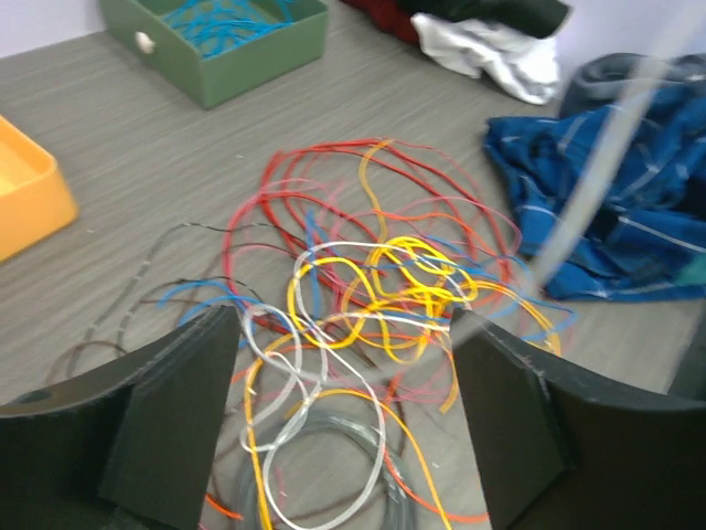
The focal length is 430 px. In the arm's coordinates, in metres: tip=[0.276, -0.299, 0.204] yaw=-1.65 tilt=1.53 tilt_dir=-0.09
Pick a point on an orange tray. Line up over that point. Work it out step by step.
Orange tray: at (38, 204)
Spot straight below the gripper: (305, 455)
Offset right in the picture ≈ -0.215 m
Offset up in the picture ≈ 0.160 m
Picture right, in the arm's axes = (cos(yaw), sin(yaw)) = (cos(-1.65), sin(-1.65)) = (-0.079, -0.997)
Picture up, in the arm's axes = (-sin(yaw), cos(yaw)) = (0.997, -0.079)
Move = offset right × picture right + offset up × picture up = -0.215 × (-0.079, -0.997) + 0.160 × (0.997, -0.079) = (0.177, 0.202) m
Goal = tip + move = (0.276, -0.299) + (0.177, 0.202) = (0.453, -0.097) m
Length of the move = √(0.177² + 0.202²) = 0.269 m
Already lined up (within 0.02 m)? 0.269 ≥ 0.02, so no
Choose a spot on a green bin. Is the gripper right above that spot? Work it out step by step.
Green bin: at (214, 80)
Spot straight below the gripper: (305, 455)
Offset right in the picture ≈ -0.118 m
Offset up in the picture ≈ 0.350 m
Picture right, in the arm's axes = (cos(yaw), sin(yaw)) = (cos(-1.65), sin(-1.65)) = (-0.079, -0.997)
Picture up, in the arm's axes = (-sin(yaw), cos(yaw)) = (0.997, -0.079)
Move = offset right × picture right + offset up × picture up = -0.118 × (-0.079, -0.997) + 0.350 × (0.997, -0.079) = (0.358, 0.090) m
Goal = tip + move = (0.276, -0.299) + (0.358, 0.090) = (0.634, -0.209) m
Length of the move = √(0.358² + 0.090²) = 0.369 m
Lined up (within 0.02 m)? 0.369 ≥ 0.02, so no
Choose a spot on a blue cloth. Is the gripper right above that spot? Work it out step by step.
Blue cloth: at (641, 251)
Spot straight below the gripper: (305, 455)
Offset right in the picture ≈ 0.302 m
Offset up in the picture ≈ 0.177 m
Picture right, in the arm's axes = (cos(yaw), sin(yaw)) = (cos(-1.65), sin(-1.65)) = (-0.079, -0.997)
Picture up, in the arm's axes = (-sin(yaw), cos(yaw)) = (0.997, -0.079)
Move = offset right × picture right + offset up × picture up = 0.302 × (-0.079, -0.997) + 0.177 × (0.997, -0.079) = (0.153, -0.315) m
Goal = tip + move = (0.276, -0.299) + (0.153, -0.315) = (0.429, -0.614) m
Length of the move = √(0.153² + (-0.315)²) = 0.350 m
Lined up (within 0.02 m)? 0.350 ≥ 0.02, so no
